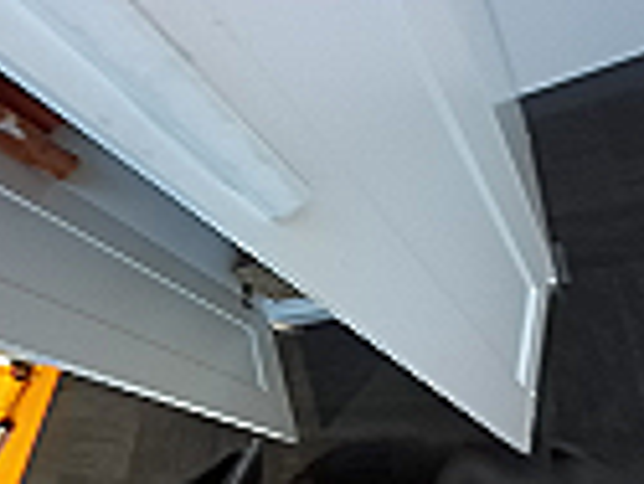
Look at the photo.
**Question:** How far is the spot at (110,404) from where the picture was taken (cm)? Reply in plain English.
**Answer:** From the viewpoint of this photo, the spot at (110,404) is 168.7 cm away.

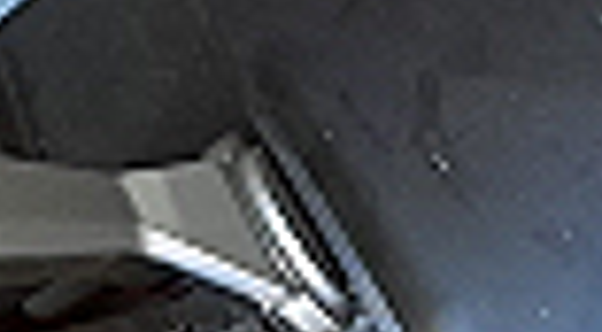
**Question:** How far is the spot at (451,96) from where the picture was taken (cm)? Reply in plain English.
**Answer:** From the viewpoint of this photo, the spot at (451,96) is 41.1 cm away.

